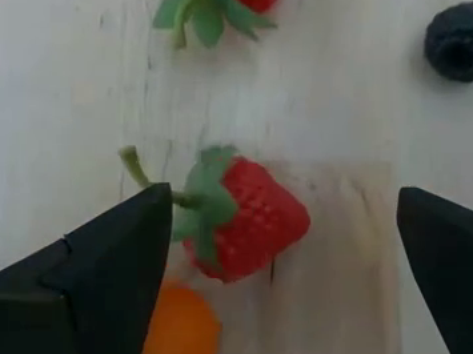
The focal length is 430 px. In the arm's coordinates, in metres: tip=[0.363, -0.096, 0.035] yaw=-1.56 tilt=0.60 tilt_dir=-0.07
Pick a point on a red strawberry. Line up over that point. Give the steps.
Red strawberry: at (241, 222)
Spot straight below the gripper: (286, 203)
Error right in the image ≈ -0.012 m
Error up in the image ≈ -0.005 m
Image right, in the arm's axes = (cos(yaw), sin(yaw)) = (cos(-1.56), sin(-1.56)) = (0.011, -1.000)
Image up, in the arm's axes = (-sin(yaw), cos(yaw)) = (1.000, 0.011)
Move = error right * image right + error up * image up = -0.012 * (0.011, -1.000) + (-0.005) * (1.000, 0.011) = (-0.005, 0.012) m
Target = tip + move = (0.363, -0.096) + (-0.005, 0.012) = (0.358, -0.084) m
Distance to move = sqrt((-0.005)^2 + 0.012^2) = 0.013 m
Already lined up (within 0.02 m)? 0.013 < 0.02, so yes
